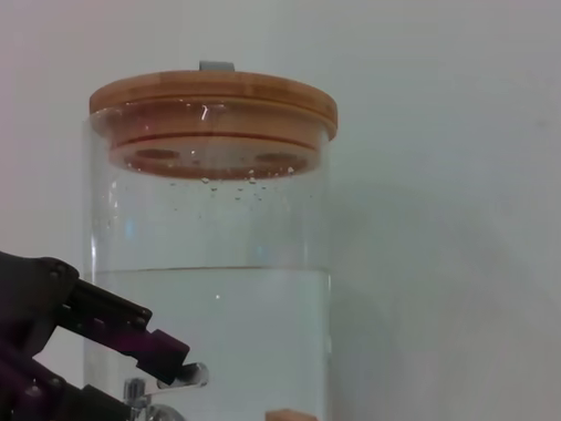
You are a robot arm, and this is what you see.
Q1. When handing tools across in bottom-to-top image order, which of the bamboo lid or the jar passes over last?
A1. The bamboo lid

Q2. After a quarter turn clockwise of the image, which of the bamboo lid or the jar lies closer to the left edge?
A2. The jar

